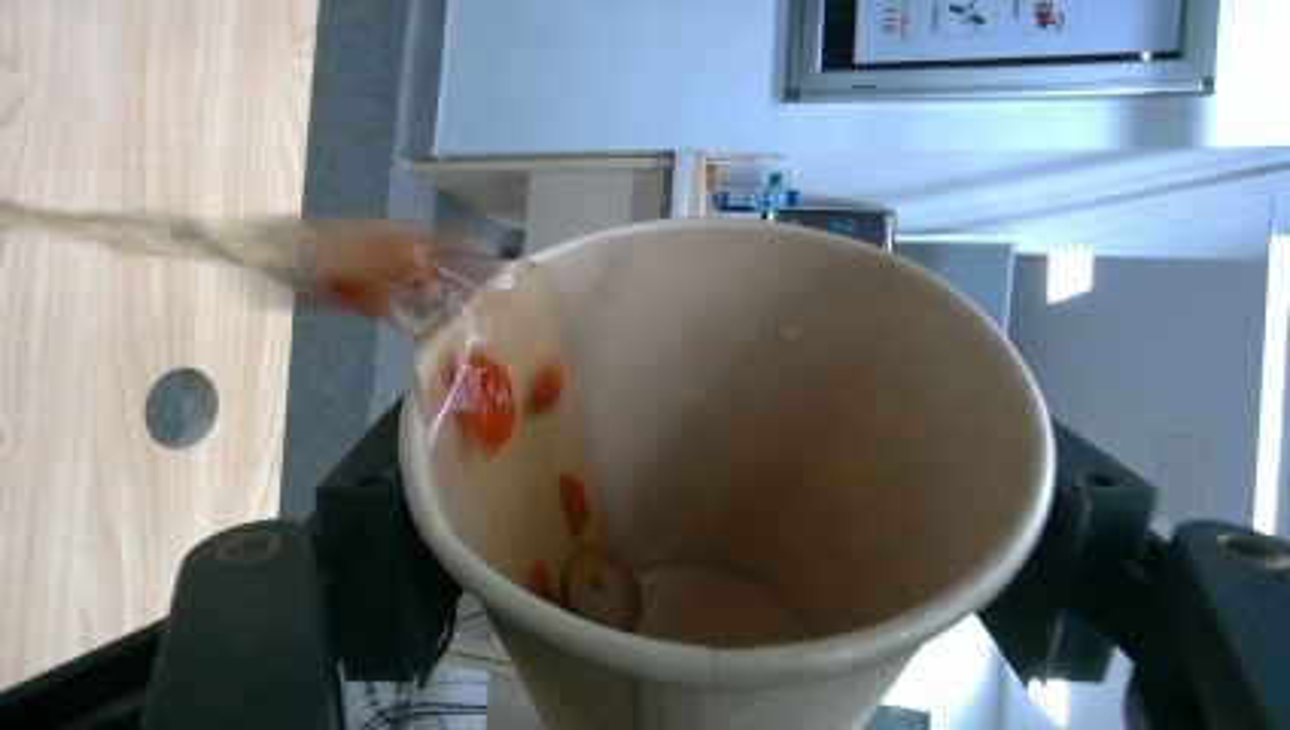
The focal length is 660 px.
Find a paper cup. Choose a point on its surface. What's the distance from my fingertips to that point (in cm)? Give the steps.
Where the fingertips would meet: at (695, 403), depth ≈ 11.2 cm
Paper cup: at (786, 439), depth ≈ 12.8 cm
Ahead = object depth - fingertip depth = 12.8 - 11.2 = 1.6 cm
Right of the fingertips ≈ 1.9 cm
Down from the fingertips ≈ 0.8 cm
Straight-line distance = sqrt(ahead^2 + right^2 + down^2) = sqrt(1.6^2 + 1.9^2 + 0.8^2) = 2.6 cm
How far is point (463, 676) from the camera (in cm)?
169.9
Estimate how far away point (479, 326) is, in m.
0.088
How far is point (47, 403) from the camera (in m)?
0.326
